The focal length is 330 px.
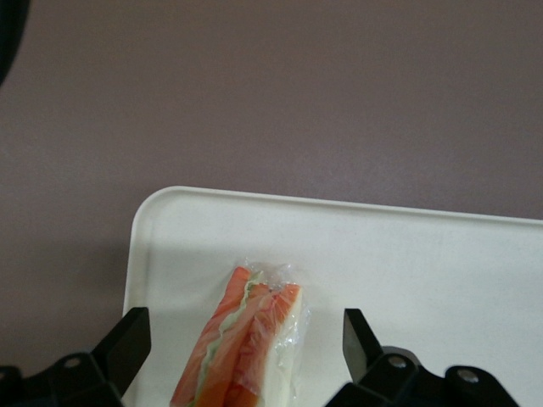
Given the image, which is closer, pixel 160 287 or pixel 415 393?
pixel 415 393

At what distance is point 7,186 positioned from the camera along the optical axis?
0.256 metres

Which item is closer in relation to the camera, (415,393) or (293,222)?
(415,393)

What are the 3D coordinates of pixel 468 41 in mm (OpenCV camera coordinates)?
(157, -135, 264)

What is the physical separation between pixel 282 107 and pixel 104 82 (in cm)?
14.3

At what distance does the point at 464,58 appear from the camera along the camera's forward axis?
0.263 metres

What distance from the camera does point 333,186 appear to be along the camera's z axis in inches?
10.12

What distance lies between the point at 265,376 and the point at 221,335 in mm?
33

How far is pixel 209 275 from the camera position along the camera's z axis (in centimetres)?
25.1

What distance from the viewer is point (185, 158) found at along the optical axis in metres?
0.258

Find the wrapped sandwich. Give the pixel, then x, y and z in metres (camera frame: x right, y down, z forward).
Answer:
(250,343), at (-0.013, 0.074, 0.179)

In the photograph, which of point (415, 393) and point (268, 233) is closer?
point (415, 393)

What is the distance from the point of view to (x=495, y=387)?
0.092 m

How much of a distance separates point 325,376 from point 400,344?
0.062 metres

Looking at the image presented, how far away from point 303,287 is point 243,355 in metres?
0.088

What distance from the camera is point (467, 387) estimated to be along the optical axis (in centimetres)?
9.1

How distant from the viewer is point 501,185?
0.258 meters

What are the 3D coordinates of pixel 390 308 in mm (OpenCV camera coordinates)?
(90, 77, 251)
